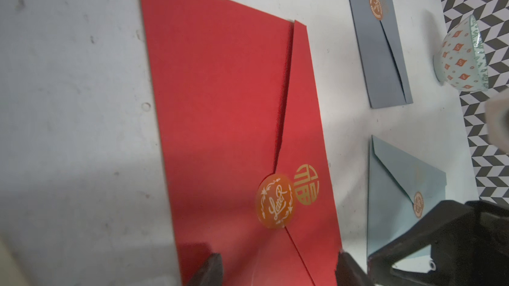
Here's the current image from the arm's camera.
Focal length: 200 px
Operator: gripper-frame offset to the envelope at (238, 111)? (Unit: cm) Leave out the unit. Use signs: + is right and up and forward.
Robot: [-1.8, 4.9, 5.1]
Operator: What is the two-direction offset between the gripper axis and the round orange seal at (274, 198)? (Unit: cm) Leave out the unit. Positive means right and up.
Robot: [0.4, 0.1]
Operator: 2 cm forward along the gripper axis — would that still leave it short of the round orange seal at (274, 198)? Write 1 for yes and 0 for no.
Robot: 1
